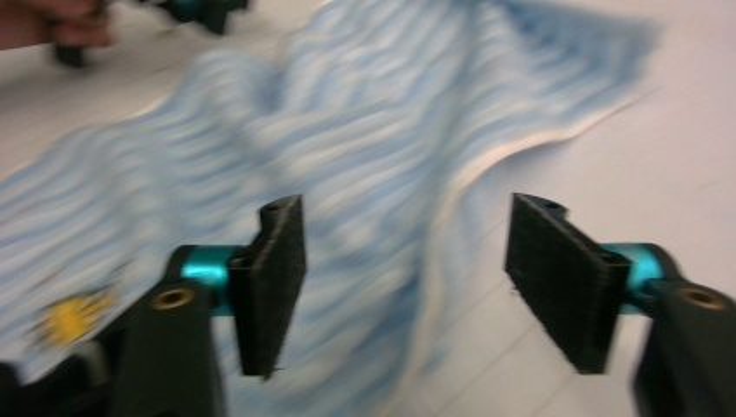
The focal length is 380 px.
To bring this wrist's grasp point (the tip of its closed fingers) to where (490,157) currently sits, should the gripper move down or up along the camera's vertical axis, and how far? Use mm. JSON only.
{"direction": "up", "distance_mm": 32}

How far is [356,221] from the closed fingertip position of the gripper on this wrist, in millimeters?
66

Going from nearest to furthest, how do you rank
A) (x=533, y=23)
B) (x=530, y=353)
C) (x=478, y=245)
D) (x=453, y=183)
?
1. (x=530, y=353)
2. (x=478, y=245)
3. (x=453, y=183)
4. (x=533, y=23)

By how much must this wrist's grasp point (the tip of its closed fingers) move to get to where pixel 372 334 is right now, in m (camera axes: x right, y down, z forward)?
(-0.007, 0.042, 0.032)

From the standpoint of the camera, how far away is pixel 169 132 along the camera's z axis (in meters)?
0.234

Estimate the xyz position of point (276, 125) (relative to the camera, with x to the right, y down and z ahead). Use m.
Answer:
(-0.054, -0.049, 0.225)

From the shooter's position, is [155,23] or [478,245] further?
[155,23]

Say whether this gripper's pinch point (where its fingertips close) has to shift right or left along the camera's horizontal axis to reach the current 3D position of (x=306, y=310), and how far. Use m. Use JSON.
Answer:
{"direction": "left", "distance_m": 0.034}

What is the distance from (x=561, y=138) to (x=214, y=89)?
0.715 ft

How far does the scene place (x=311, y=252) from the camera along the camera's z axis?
0.558 feet

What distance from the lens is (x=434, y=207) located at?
17.7 cm

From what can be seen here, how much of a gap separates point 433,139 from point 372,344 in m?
0.113

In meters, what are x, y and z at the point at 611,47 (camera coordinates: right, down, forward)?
(0.149, -0.097, 0.228)

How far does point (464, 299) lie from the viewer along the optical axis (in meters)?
0.149

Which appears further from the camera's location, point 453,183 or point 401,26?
point 401,26

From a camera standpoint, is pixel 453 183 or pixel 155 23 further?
pixel 155 23

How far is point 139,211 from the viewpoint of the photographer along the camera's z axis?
0.650 feet

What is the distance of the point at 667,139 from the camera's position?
187 mm

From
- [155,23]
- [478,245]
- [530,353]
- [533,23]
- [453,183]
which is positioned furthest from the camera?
[155,23]

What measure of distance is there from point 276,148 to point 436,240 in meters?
0.105

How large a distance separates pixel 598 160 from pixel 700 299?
141 millimetres

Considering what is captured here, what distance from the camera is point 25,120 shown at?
10.27 inches

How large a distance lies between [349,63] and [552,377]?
0.709 feet

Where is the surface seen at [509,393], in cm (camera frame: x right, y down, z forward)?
(4.8, 6.3, 12.8)

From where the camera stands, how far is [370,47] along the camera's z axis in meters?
0.266

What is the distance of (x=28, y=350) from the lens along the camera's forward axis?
158 mm

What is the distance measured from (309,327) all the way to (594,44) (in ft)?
0.769
